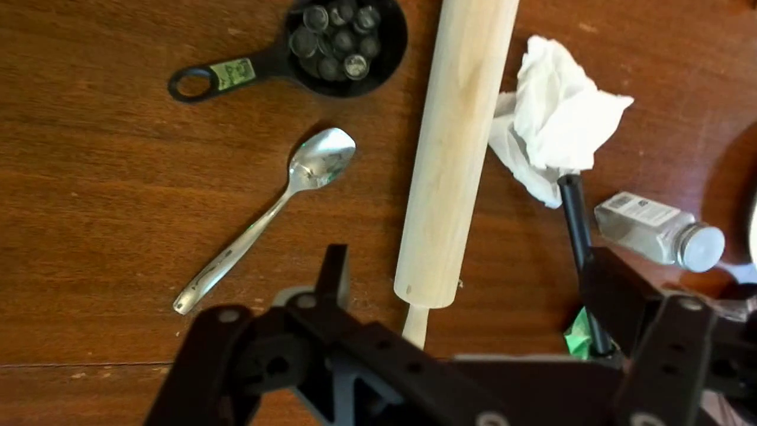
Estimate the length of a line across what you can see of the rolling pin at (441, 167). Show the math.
True span ≈ 5.4 cm
Opposite edges: (415, 162), (479, 176)
Apparent span = sqrt((479 - 415)^2 + (176 - 162)^2) = 66 px
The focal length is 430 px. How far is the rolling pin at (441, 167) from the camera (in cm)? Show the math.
Depth = focal length * true span / apparent span = 430 * 5.4 / 66 = 35.2 cm
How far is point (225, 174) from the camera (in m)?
0.352
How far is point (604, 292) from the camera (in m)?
0.143
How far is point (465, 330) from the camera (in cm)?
47.0
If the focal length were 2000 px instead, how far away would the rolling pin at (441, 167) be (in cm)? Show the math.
Depth = focal length * true span / apparent span = 2000 * 5.4 / 66 = 163.6 cm
